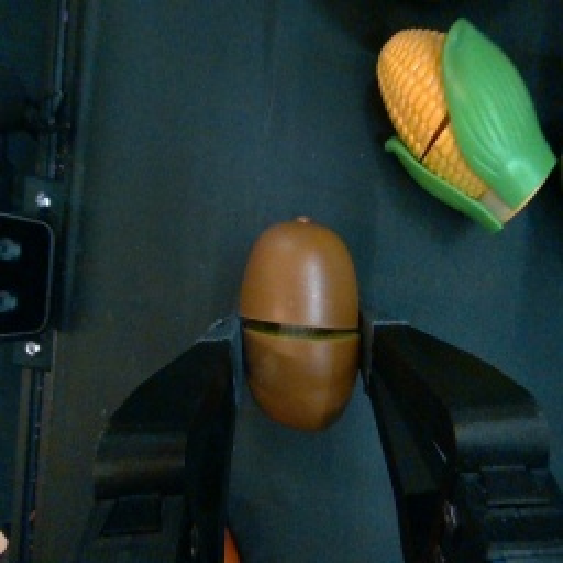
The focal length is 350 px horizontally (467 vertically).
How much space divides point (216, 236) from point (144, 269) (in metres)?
0.04

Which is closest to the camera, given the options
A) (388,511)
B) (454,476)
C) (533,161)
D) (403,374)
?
(454,476)

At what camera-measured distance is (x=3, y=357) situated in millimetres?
180

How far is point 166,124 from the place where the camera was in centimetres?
18.0

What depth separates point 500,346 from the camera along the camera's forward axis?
17.3 cm

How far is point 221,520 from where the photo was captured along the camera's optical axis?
0.10 meters

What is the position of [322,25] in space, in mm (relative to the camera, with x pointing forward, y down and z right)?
(177, -99, 20)

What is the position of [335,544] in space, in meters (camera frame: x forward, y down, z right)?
(0.173, 0.100, 0.026)

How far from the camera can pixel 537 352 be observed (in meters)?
0.17

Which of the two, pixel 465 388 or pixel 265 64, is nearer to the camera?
pixel 465 388

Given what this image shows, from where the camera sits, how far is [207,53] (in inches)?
7.08

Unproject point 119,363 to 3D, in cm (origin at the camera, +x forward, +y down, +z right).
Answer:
(17.8, 3.3, -8.5)

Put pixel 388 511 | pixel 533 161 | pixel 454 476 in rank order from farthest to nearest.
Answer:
pixel 388 511, pixel 533 161, pixel 454 476

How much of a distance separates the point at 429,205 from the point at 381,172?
2.7 centimetres

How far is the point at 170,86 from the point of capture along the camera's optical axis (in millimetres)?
180

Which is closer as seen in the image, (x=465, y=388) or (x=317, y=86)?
(x=465, y=388)

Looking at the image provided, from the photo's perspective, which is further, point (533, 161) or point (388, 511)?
point (388, 511)

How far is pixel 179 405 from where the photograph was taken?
80 mm

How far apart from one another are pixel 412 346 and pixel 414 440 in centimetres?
2.6

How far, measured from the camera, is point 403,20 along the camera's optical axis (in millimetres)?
175

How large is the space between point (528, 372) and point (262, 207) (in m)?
0.15

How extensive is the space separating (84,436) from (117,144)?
11.6 centimetres

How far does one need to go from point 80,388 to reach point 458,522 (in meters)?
0.18
